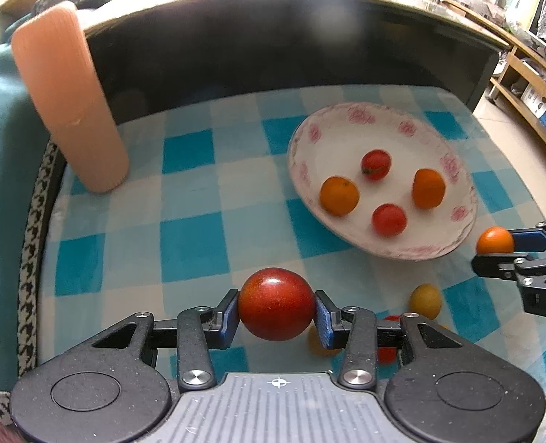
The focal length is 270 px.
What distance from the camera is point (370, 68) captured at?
30.6 centimetres

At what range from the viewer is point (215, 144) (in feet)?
0.910

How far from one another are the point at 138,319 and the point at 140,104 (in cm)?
28.7

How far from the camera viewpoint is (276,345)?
0.177 meters

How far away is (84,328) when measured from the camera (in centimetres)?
17.1

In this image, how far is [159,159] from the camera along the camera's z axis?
26.7 cm

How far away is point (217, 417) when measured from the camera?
0.152 ft

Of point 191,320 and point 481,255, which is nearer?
point 191,320

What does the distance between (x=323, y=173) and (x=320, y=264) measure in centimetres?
8.6

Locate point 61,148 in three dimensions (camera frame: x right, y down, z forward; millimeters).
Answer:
(-183, -66, 179)

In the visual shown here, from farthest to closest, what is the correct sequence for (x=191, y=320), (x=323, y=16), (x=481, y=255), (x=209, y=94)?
(x=209, y=94) → (x=323, y=16) → (x=481, y=255) → (x=191, y=320)

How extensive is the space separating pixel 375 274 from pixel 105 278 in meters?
0.223

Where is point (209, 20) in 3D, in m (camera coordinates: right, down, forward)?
(-0.064, -0.202, 0.215)

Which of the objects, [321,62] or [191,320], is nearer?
[191,320]

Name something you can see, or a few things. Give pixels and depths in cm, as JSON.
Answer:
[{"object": "blue checked cloth", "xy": [192, 243], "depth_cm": 21.8}, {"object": "floral plate", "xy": [371, 120], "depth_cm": 27.3}, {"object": "red tomato", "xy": [277, 303], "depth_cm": 12.1}]

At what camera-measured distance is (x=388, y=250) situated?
7.35 inches

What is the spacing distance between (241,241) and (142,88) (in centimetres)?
22.0

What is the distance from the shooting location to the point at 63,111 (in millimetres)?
152
